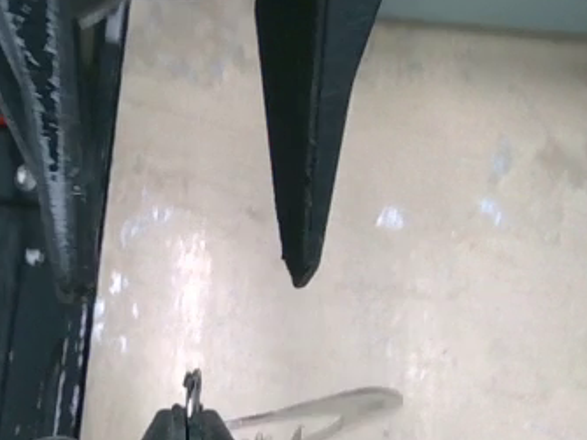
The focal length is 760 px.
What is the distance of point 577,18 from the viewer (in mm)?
571

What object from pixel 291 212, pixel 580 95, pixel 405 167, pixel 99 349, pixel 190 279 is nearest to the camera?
pixel 291 212

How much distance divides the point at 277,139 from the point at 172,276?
29.0 cm

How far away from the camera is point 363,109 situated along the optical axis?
1.746 feet

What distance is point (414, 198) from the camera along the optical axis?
509 mm

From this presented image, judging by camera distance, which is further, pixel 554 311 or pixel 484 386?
pixel 554 311

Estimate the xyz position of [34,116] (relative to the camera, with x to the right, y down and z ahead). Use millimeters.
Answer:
(-46, -18, 132)

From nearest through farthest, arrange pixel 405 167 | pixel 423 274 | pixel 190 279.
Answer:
pixel 190 279 < pixel 423 274 < pixel 405 167

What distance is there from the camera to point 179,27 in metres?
0.529

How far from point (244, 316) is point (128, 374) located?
0.250 feet

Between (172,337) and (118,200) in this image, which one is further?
(118,200)

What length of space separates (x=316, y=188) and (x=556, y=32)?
19.20 inches

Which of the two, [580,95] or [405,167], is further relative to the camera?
[580,95]

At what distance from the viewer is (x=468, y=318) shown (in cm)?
48.0

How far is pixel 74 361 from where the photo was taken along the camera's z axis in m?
0.410

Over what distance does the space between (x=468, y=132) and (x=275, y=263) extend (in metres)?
0.173

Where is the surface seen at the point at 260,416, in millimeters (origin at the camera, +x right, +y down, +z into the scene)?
(-19, 110, 423)

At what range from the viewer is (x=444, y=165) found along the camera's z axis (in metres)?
0.527

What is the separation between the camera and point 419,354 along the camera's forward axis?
0.461 meters

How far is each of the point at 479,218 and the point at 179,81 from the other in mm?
216

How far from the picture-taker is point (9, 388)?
15.54 inches

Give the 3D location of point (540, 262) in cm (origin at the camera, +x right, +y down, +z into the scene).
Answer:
(15.6, 2.8, 50.9)

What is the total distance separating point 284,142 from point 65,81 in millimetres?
52
